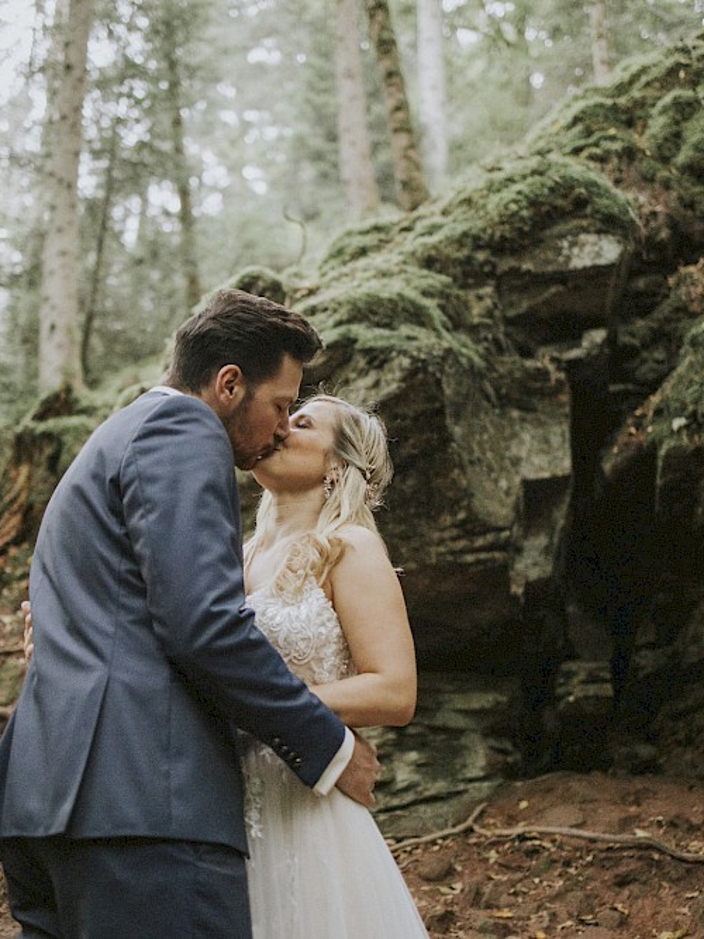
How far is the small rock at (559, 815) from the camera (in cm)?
561.3
